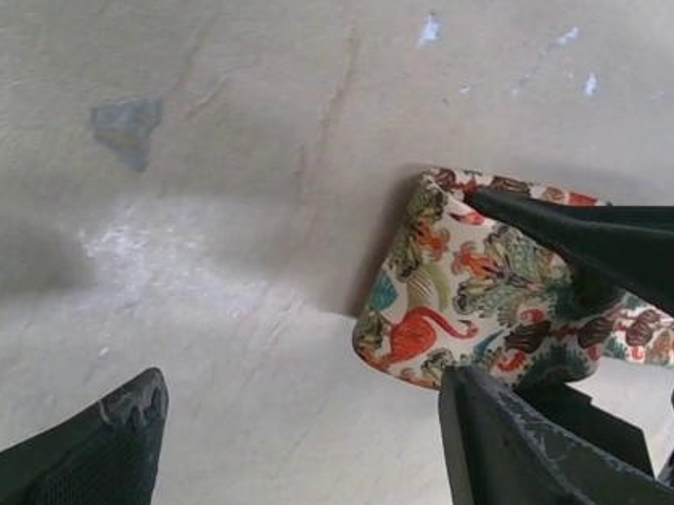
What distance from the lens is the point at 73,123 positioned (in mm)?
152

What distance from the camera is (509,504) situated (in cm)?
10.5

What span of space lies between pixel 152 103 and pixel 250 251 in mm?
48

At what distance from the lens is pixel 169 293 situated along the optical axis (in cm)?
18.0

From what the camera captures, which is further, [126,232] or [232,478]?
[232,478]

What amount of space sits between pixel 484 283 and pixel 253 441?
8.9 cm

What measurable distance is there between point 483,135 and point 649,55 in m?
0.074

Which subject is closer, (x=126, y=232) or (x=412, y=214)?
(x=126, y=232)

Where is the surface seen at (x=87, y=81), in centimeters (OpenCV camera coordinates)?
(-5.4, -3.7, 15.0)

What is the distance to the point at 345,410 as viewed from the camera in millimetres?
230

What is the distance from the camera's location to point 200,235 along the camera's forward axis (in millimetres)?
178

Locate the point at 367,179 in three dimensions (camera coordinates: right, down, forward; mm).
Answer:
(9, -21, 197)

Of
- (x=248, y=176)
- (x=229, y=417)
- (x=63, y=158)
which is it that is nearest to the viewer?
(x=63, y=158)

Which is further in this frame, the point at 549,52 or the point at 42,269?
the point at 549,52

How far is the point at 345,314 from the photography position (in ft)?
0.699

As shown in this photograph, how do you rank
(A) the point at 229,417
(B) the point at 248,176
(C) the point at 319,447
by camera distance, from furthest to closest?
(C) the point at 319,447 > (A) the point at 229,417 > (B) the point at 248,176

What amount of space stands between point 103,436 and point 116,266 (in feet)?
0.230

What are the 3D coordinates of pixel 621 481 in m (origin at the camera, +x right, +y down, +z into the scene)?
(0.036, 0.029, 0.085)

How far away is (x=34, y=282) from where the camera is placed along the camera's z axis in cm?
16.1

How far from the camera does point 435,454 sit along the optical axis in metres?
0.265

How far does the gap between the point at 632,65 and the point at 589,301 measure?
0.089 meters

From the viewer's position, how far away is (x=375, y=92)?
0.615ft

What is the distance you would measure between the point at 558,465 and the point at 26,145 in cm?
12.3
